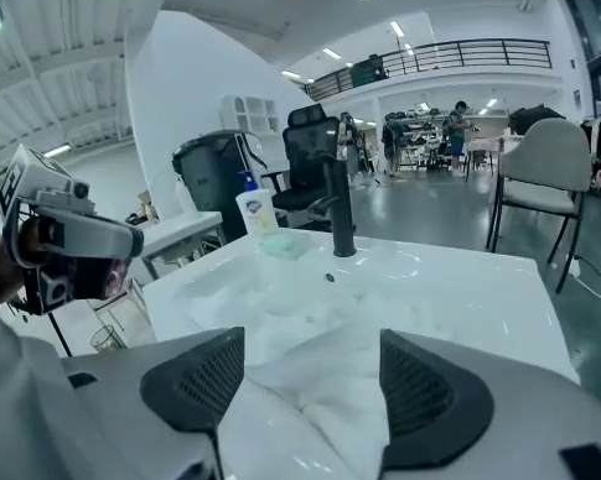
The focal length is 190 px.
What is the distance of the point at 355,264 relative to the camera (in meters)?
0.340

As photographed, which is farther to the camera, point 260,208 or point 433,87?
point 433,87

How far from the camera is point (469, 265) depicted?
25.0 cm

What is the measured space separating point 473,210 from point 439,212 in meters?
0.421

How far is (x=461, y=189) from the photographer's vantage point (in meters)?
2.371

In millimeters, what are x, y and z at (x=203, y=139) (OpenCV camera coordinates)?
(-731, -761, 1219)

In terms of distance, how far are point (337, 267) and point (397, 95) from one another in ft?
21.442

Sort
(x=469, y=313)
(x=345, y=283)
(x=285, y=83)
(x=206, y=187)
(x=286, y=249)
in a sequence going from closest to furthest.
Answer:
1. (x=469, y=313)
2. (x=345, y=283)
3. (x=286, y=249)
4. (x=206, y=187)
5. (x=285, y=83)

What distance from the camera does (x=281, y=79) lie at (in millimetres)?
3155

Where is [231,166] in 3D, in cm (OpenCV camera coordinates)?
(-55.5, -58.9, 138.7)

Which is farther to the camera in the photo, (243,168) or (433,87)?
(433,87)

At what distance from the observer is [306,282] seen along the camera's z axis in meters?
0.336

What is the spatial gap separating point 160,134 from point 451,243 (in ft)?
8.596

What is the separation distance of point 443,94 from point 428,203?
15.065ft

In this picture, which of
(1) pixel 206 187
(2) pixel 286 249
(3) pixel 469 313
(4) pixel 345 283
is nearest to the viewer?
(3) pixel 469 313

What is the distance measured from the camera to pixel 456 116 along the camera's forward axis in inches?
106.90

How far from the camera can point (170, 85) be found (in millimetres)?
1672

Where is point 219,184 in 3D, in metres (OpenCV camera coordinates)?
(-0.629, -0.430, 1.363)

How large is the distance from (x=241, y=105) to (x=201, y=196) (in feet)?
6.637

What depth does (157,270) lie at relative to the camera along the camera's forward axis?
0.903 m

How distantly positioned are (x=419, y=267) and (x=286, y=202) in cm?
116.8

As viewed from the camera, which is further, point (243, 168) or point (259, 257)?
point (243, 168)

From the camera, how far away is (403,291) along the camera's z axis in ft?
0.837
